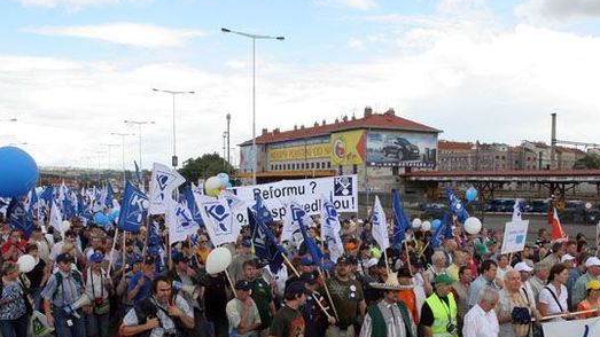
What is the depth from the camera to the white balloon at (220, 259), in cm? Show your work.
Edges: (218, 246), (218, 273)
Physical size parallel to the image plane ~ 31.6 cm
Size in pixels = 273 - 246 = 27 px
Focal length ~ 600 px
Depth = focal length * physical size / size in pixels = 600 * 31.6 / 27 = 702.2 cm
